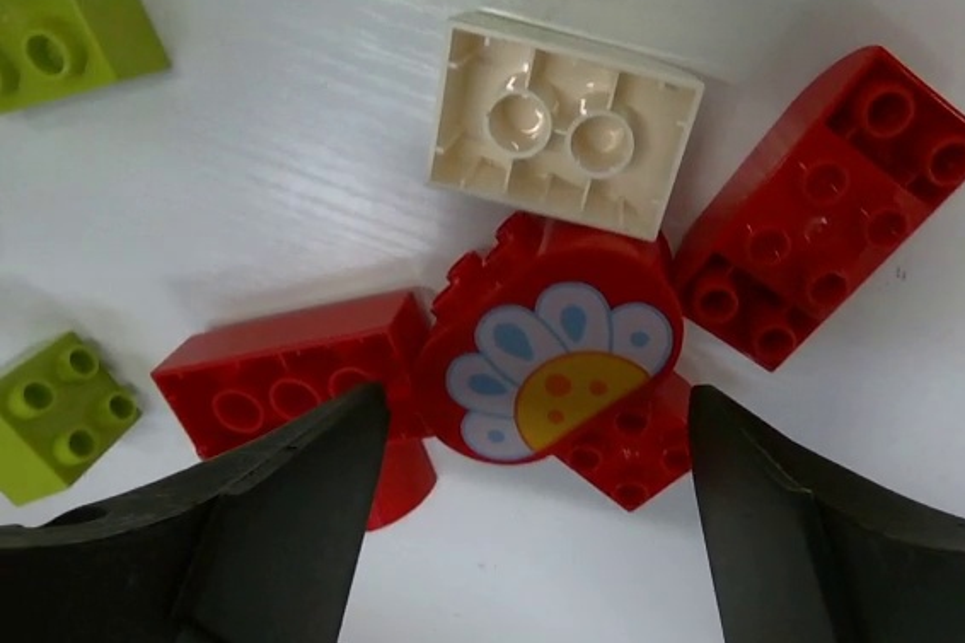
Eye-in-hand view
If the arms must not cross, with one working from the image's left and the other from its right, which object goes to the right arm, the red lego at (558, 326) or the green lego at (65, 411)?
the red lego
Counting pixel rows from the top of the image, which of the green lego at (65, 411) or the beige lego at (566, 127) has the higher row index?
the green lego
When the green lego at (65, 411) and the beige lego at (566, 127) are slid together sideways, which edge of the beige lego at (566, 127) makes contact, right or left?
left
